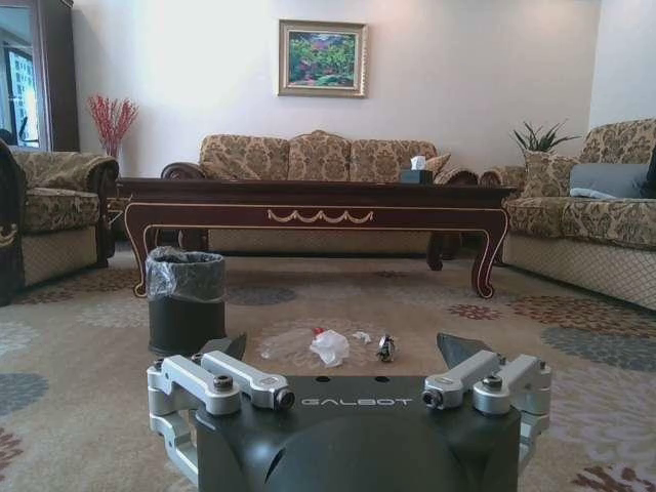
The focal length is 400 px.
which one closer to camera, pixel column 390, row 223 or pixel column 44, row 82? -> pixel column 390, row 223
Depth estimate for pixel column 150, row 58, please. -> 11.6 feet
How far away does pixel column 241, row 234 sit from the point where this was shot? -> 8.8 feet
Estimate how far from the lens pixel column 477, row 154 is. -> 12.5 feet
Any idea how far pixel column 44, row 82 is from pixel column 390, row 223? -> 10.1 feet
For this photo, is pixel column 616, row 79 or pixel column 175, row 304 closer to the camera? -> pixel column 175, row 304
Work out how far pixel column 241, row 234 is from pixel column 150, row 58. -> 6.7 feet
